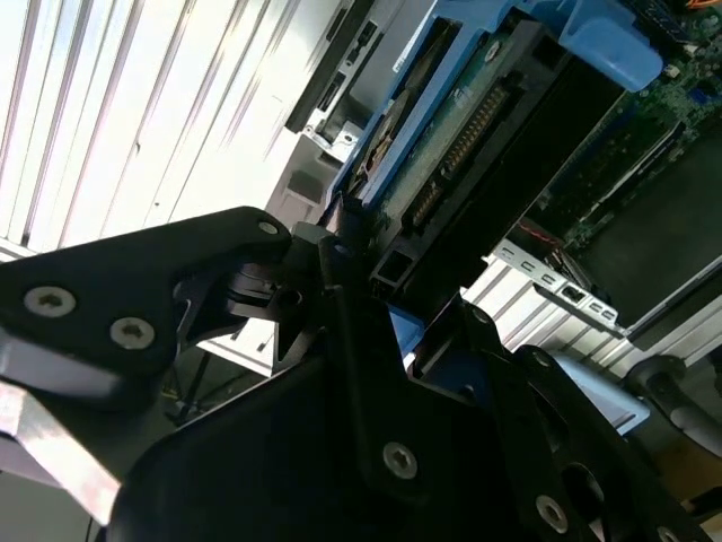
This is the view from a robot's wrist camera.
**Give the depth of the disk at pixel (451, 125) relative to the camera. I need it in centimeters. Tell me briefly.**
Looks like 11.4 centimeters.

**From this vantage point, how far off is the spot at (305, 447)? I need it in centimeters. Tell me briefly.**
The camera is 6.7 centimeters from the spot at (305, 447).

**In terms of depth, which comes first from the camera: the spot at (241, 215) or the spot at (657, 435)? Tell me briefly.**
Closer: the spot at (241, 215)

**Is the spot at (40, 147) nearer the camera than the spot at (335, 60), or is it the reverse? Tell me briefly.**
The spot at (335, 60) is nearer.

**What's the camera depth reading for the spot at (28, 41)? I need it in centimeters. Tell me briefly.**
Somewhere near 42.4 centimeters.

